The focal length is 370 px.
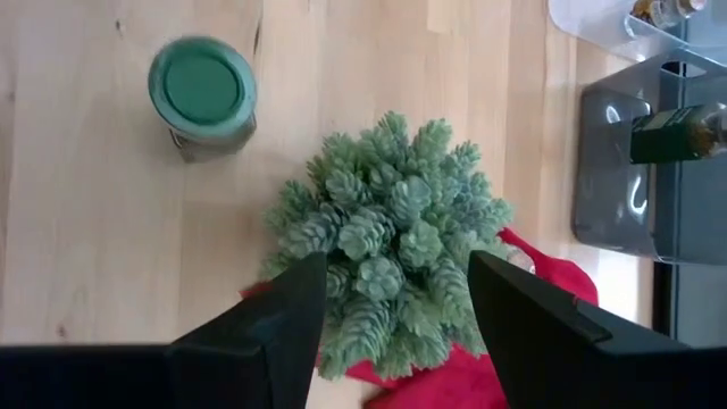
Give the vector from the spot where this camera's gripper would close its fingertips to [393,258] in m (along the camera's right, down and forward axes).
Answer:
(0.005, 0.007, 0.067)

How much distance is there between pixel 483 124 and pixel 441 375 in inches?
9.08

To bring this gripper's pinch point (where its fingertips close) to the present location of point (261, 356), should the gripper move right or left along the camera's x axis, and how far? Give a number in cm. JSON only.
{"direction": "left", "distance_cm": 2.6}

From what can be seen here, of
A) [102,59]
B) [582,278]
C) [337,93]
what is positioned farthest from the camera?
[582,278]

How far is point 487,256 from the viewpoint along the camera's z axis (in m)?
0.101

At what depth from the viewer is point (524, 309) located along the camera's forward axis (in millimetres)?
76

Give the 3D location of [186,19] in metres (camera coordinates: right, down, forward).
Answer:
(-0.122, -0.129, 0.253)

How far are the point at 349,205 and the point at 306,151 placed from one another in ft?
0.398

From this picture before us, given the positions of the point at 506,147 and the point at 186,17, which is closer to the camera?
the point at 186,17

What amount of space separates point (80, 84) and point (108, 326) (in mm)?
156

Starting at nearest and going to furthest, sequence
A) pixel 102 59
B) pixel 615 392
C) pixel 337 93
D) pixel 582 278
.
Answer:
pixel 615 392 < pixel 102 59 < pixel 337 93 < pixel 582 278

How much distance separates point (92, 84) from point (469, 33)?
30.9 centimetres

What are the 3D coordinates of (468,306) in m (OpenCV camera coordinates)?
(0.047, 0.044, 0.161)

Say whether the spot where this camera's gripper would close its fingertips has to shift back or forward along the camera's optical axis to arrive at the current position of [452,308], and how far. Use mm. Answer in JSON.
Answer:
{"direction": "forward", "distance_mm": 50}

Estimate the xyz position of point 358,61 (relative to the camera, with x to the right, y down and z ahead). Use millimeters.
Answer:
(-3, -119, 302)

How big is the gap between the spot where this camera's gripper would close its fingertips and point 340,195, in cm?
7.4

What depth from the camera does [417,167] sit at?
18.5 centimetres

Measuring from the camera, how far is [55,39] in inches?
8.86

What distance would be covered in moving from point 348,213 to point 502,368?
4.20 inches

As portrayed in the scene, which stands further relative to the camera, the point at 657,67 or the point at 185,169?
the point at 657,67

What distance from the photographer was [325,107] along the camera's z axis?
292 millimetres

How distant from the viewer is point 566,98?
1.287 ft

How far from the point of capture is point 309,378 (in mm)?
88

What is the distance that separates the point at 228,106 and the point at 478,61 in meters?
0.269

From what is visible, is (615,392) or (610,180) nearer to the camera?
(615,392)

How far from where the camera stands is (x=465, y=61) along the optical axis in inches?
13.51

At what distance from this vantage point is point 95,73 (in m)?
0.233
